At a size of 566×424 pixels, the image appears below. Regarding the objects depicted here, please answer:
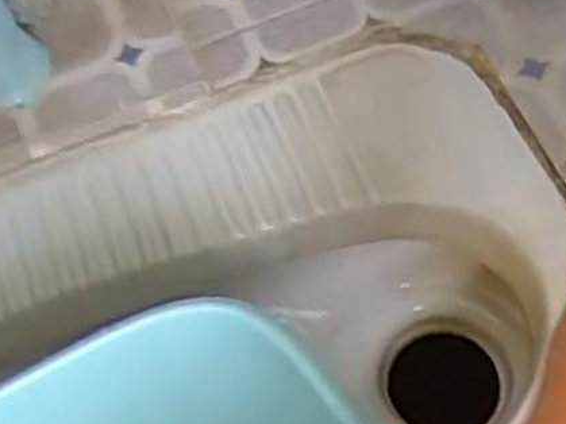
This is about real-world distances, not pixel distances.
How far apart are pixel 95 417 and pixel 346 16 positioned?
12.73 inches

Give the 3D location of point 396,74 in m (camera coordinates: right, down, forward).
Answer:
(0.073, -0.088, 0.667)

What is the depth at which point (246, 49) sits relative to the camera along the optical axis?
682mm

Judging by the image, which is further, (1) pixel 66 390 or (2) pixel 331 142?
(2) pixel 331 142

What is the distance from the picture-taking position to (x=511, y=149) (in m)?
0.627

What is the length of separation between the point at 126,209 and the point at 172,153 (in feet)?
0.149

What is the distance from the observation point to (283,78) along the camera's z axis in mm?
671

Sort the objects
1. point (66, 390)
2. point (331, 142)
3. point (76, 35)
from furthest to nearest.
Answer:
point (76, 35) → point (331, 142) → point (66, 390)

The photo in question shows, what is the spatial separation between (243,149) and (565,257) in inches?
8.16

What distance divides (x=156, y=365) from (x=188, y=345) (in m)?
0.018

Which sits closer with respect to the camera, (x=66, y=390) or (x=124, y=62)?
(x=66, y=390)

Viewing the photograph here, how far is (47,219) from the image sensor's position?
2.148 ft

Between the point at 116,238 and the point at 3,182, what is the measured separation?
83mm

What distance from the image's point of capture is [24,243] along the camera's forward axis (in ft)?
2.128

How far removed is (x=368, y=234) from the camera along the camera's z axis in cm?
64.7

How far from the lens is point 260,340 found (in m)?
0.474

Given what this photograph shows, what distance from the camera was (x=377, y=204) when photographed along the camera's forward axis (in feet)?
2.055

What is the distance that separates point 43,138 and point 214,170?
0.367 ft

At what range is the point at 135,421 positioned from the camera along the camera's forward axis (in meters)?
0.494

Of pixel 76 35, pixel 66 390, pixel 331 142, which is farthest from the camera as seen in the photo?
pixel 76 35

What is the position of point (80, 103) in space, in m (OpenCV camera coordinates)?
(-0.129, -0.070, 0.684)

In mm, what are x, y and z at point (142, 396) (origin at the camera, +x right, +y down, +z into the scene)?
(-64, 84, 488)
